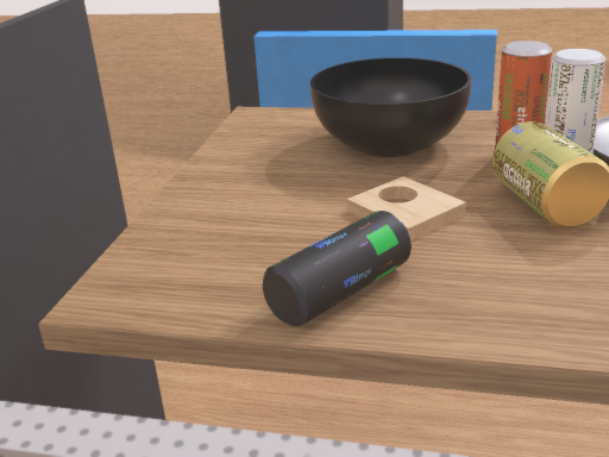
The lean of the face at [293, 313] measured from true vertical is 0 degrees.
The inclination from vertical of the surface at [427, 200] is 90 degrees.
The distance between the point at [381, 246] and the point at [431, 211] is 13.0 cm.
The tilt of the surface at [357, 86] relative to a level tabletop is 73 degrees.
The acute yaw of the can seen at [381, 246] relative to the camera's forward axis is 48 degrees.
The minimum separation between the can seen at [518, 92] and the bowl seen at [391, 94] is 3.5 cm.
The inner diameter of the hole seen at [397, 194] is 4.1 cm.
